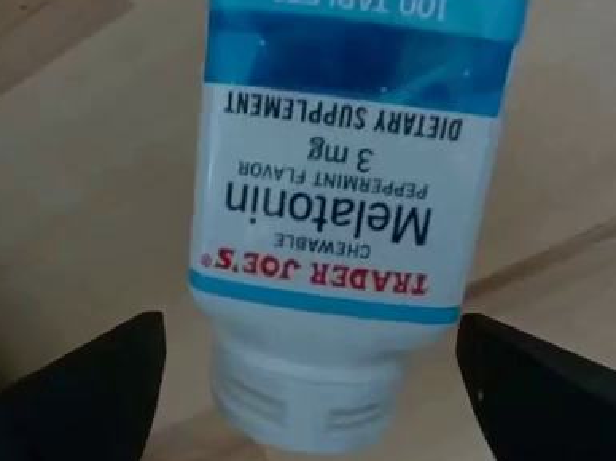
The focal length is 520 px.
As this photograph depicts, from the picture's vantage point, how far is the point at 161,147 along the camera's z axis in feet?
0.38

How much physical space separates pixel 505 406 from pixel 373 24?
0.07m

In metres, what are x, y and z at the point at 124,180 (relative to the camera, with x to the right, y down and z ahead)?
(-0.043, -0.012, 0.119)

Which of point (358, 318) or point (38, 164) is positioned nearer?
point (358, 318)

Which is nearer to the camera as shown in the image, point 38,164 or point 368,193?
point 368,193

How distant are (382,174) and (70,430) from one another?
0.185 feet

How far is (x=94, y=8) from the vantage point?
0.358ft

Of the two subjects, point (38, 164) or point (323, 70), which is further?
point (38, 164)

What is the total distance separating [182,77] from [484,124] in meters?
0.07

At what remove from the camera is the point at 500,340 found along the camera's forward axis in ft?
0.30

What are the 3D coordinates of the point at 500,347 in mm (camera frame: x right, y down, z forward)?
(34, 21, 92)

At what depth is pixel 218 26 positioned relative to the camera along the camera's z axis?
0.250 feet

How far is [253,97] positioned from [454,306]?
4.8 centimetres

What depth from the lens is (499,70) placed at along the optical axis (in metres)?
0.08

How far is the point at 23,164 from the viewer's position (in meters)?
0.12

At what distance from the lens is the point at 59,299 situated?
0.414 ft

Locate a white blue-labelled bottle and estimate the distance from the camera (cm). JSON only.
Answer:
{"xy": [349, 199], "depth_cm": 8.1}

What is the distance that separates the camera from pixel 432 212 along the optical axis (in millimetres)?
83
